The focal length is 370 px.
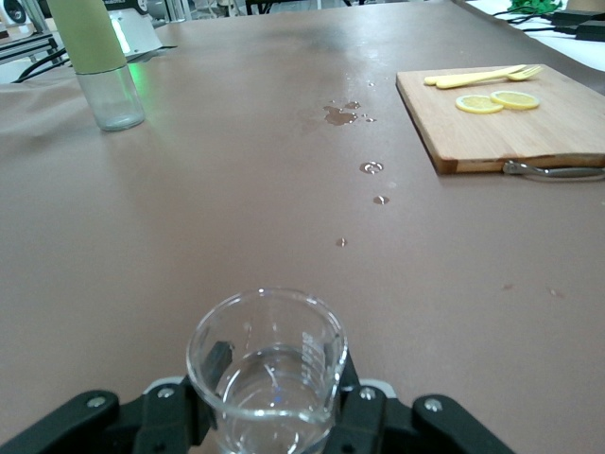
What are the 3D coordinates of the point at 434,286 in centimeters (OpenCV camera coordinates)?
(8.9, 4.0, 25.1)

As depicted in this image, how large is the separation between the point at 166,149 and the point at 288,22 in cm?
105.4

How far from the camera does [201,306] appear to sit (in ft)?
0.83

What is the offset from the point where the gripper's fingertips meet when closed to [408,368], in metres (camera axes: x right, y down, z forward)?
(0.069, 0.018, 0.040)

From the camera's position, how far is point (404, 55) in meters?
0.78

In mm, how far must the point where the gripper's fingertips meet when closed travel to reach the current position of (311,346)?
17

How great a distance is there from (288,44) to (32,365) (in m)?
0.95

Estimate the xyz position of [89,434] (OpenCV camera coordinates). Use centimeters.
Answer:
(-5.7, 5.5, 9.6)

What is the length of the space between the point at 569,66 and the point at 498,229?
0.52 metres

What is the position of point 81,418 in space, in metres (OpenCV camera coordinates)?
(-0.062, 0.053, 0.101)

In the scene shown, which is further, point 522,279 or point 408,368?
point 522,279

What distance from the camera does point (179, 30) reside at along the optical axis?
1.34 metres

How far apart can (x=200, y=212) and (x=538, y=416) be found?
0.966 ft

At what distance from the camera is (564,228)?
0.947 ft

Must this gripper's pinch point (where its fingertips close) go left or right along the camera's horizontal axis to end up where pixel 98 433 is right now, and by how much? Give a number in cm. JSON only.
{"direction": "left", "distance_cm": 4.5}

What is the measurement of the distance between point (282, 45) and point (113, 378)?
94.5 cm

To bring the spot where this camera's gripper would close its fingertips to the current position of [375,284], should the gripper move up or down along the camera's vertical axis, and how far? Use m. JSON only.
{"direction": "up", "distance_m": 0.021}

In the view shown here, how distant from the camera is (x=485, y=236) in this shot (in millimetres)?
288

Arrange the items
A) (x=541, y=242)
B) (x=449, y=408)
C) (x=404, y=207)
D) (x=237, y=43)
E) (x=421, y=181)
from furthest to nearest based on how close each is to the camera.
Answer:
(x=237, y=43), (x=421, y=181), (x=404, y=207), (x=541, y=242), (x=449, y=408)

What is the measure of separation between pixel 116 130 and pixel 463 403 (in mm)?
567

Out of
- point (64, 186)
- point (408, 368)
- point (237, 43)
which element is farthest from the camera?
point (237, 43)

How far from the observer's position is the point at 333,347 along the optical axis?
0.17 metres

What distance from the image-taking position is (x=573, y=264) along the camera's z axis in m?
0.26

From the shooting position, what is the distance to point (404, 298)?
0.24m

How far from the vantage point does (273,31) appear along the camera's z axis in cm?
115.9

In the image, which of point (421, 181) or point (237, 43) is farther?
point (237, 43)

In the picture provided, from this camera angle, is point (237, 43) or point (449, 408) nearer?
point (449, 408)
